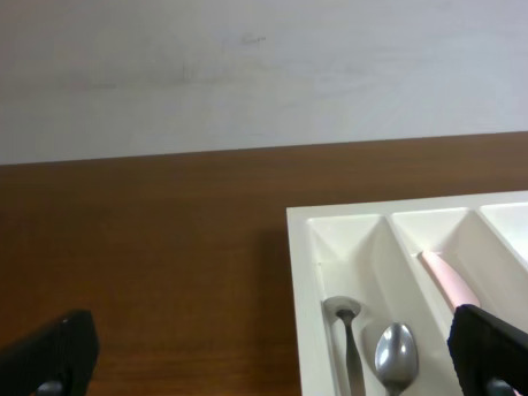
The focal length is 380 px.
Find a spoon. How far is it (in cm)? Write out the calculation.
Location: (396, 353)
Edges: (375, 361), (416, 361)
Span in pixels = 416 - 375 = 41 px
True span ≈ 2.8 cm
Distance from the camera = focal length * true span / span in pixels = 380 * 2.8 / 41 = 26.0 cm
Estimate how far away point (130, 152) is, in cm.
61.9
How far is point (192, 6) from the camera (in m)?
0.519
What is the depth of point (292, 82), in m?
0.568
